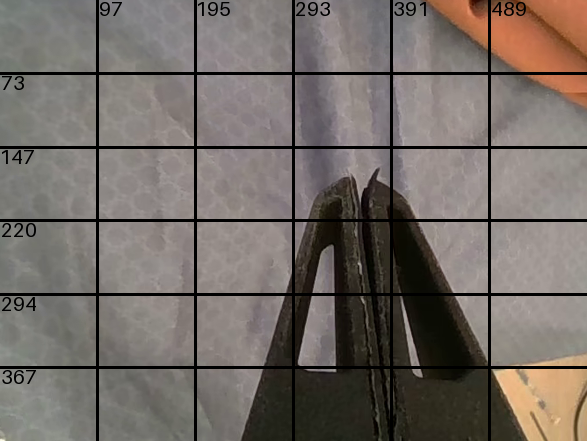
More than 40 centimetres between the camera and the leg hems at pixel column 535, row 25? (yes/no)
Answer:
No.
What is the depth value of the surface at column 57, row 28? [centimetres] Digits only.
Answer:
17.7
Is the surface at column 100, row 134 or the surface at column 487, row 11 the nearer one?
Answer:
surface at column 100, row 134
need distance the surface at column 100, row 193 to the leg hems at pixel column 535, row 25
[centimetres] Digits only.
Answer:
19.9
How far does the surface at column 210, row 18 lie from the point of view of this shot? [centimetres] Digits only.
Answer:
20.3
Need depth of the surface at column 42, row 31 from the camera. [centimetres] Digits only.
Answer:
17.5
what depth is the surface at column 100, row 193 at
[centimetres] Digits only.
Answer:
18.9
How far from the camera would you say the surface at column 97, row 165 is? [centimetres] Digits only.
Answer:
18.7
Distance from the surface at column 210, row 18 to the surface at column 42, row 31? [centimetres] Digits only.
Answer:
5.7
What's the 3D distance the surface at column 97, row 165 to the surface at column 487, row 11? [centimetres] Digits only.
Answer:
16.9
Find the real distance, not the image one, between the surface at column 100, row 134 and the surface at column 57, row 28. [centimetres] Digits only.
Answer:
3.4
